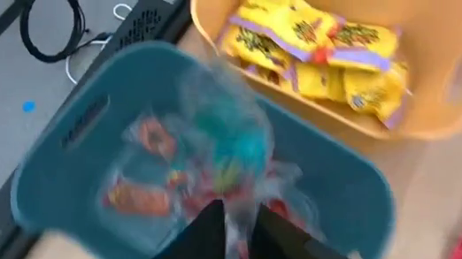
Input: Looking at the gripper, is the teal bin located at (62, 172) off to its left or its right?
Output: Easy: left.
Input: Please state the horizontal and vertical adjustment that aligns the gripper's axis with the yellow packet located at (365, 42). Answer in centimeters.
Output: The gripper should go 11.8 centimeters right and 6.8 centimeters up.
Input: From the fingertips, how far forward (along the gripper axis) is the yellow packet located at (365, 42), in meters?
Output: It's 0.168 meters.
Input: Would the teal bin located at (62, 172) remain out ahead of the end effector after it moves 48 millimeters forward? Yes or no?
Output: Yes.
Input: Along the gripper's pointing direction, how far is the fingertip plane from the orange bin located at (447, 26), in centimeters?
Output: 15.9 centimeters from the fingertips.
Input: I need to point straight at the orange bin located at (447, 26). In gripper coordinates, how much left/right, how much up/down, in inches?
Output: The in-plane displacement from the gripper axis to the orange bin located at (447, 26) amounts to 7.0 inches right and 3.2 inches up.
